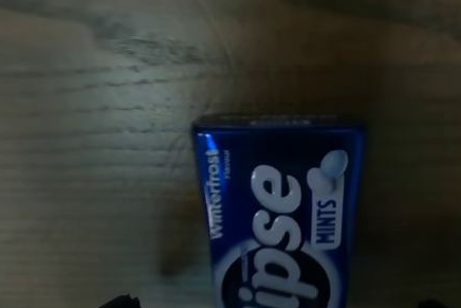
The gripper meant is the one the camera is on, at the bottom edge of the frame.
[INFO] EE-frame vertical error the blue mint pack near (279, 162) (inches; use signs: + is down): -1.7
[INFO] the blue mint pack near (279, 162) range from camera (inches): 3.0
